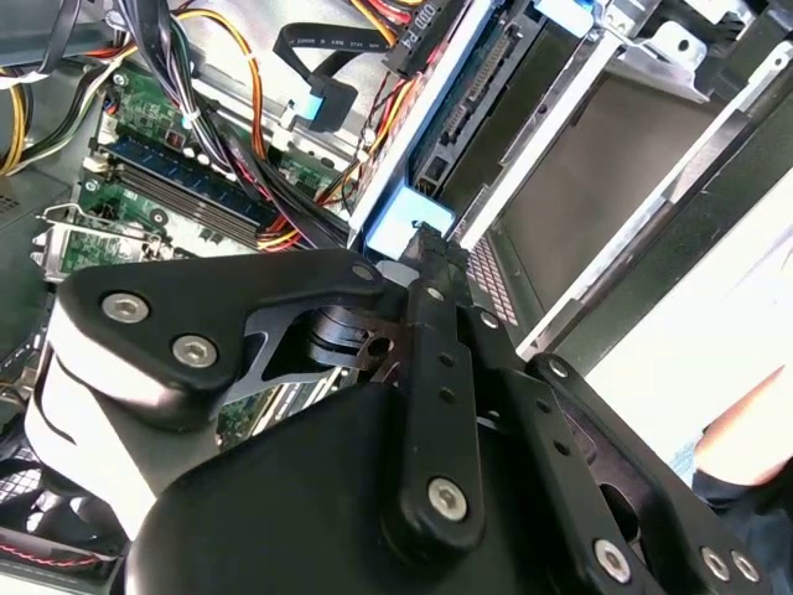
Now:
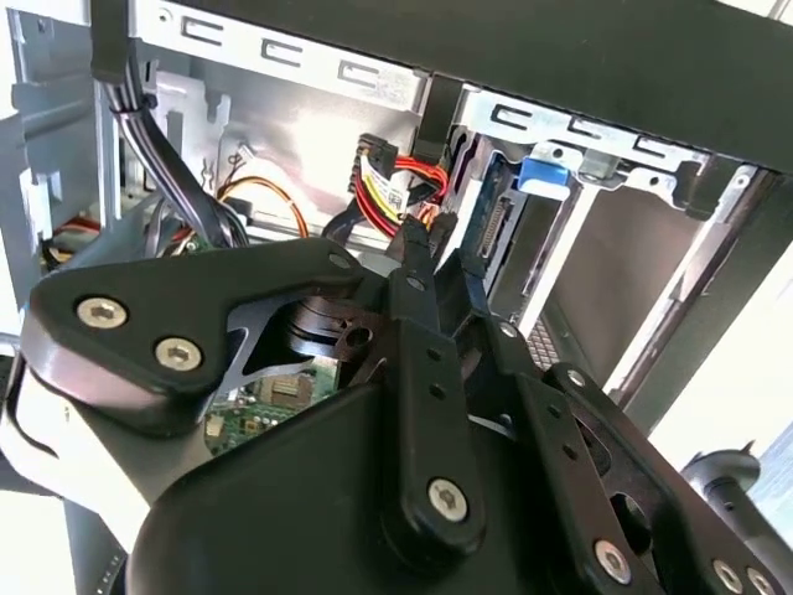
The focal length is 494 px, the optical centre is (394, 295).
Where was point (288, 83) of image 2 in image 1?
out of view
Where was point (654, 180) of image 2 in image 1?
[684, 44]
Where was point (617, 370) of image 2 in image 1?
[583, 276]
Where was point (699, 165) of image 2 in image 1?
[742, 26]
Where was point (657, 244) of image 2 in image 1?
[645, 168]
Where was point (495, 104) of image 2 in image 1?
out of view
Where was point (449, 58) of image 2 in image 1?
out of view
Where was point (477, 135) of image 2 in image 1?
out of view
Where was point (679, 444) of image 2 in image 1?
hidden
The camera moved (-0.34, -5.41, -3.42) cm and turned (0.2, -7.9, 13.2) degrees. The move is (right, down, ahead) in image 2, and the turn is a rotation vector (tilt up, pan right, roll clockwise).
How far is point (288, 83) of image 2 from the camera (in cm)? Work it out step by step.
Match in image 1: out of view, so can't triangulate
Estimated depth: about 29.9 cm
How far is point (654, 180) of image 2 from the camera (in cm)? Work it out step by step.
Match in image 1: (684, 44)
Lens distortion: small
Corrected for the turn = (684, 44) rotated by (-0.2, 7.9, -13.2) degrees = (709, -49)
Disparity in y = -49 - 180 = -229 px
Pixels from centre = -49 - 295 = -344 px
Depth = (focal length * move down - pixels from centre * move ahead) / disparity = (494 * (-5.41) - (-344) * (-3.42)) / (-229) = (-2672.54 - 1176.48) / (-229) = -3849.02 / (-229) = 16.8 cm
